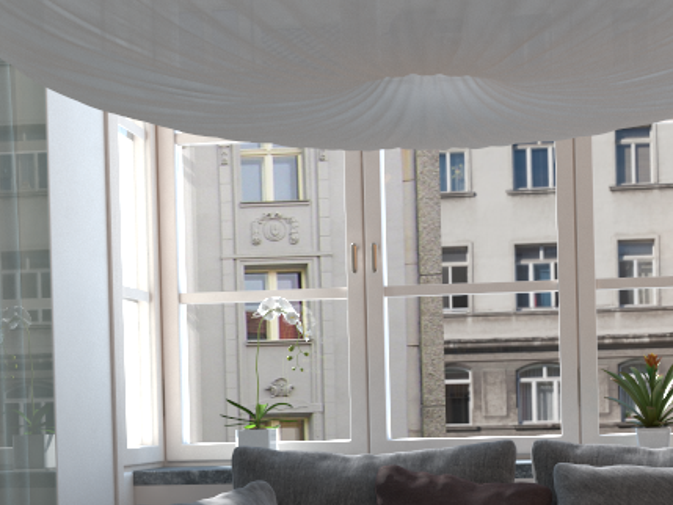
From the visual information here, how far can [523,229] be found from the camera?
2393 inches

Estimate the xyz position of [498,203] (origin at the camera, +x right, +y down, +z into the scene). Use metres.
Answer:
(7.10, -2.14, 61.33)

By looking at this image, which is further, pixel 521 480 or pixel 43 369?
pixel 521 480

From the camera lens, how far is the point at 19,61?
2234 millimetres

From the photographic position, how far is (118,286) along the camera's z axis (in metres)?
4.25

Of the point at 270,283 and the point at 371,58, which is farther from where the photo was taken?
the point at 270,283

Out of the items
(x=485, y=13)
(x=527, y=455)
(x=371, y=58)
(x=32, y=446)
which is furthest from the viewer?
(x=527, y=455)

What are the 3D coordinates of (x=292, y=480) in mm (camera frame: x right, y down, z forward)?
(-125, 643, 3886)

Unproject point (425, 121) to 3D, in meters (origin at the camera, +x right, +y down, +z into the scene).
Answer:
(0.15, -0.22, 2.38)

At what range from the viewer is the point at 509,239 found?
60999mm

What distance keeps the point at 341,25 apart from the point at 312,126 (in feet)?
1.81

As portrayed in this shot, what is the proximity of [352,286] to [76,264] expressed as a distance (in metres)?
1.00

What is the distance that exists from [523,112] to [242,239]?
203 feet

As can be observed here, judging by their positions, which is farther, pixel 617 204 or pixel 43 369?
pixel 617 204

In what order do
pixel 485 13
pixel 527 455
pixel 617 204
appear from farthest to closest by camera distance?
1. pixel 617 204
2. pixel 527 455
3. pixel 485 13

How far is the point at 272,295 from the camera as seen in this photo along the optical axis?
15.2 feet

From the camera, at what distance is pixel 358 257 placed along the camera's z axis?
458cm

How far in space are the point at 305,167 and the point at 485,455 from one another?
59.8 m

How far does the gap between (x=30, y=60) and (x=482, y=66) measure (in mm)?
686

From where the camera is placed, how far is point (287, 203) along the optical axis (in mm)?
63582

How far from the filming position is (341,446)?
14.8ft

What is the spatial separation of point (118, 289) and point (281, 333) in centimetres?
5898

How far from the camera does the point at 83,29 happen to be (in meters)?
1.93
